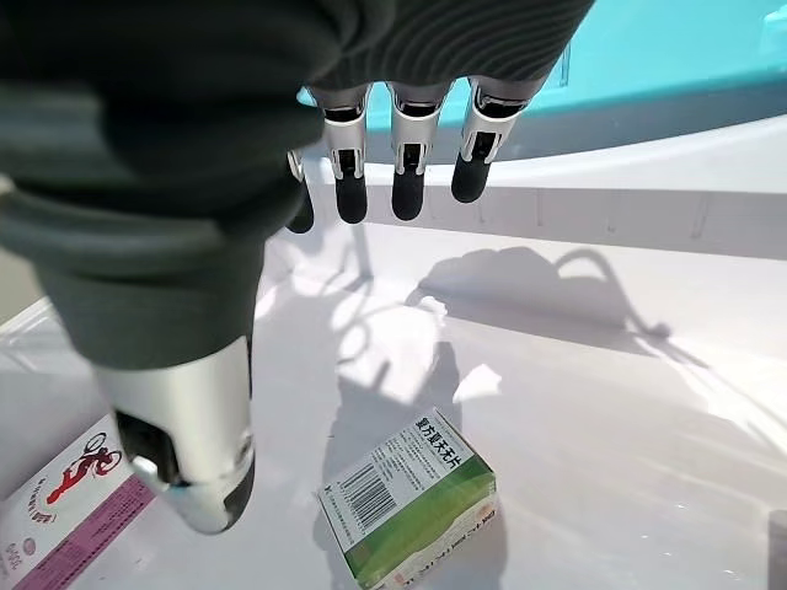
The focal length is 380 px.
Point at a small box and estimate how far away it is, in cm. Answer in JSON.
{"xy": [406, 499], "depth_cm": 15.5}
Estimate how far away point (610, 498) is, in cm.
18.3
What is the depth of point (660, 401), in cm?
21.1
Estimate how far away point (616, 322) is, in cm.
23.1
